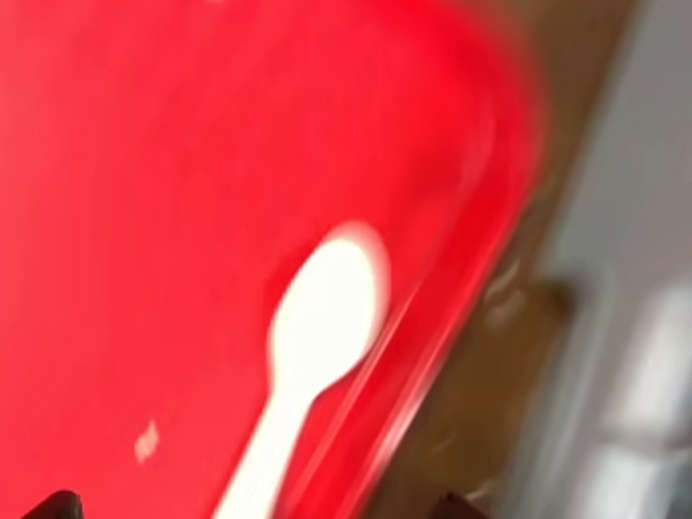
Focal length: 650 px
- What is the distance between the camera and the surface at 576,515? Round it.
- 20 cm.
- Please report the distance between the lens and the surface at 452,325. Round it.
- 24 cm.
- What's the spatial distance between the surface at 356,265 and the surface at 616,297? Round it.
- 8 cm.
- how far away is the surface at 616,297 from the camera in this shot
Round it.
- 22 cm.
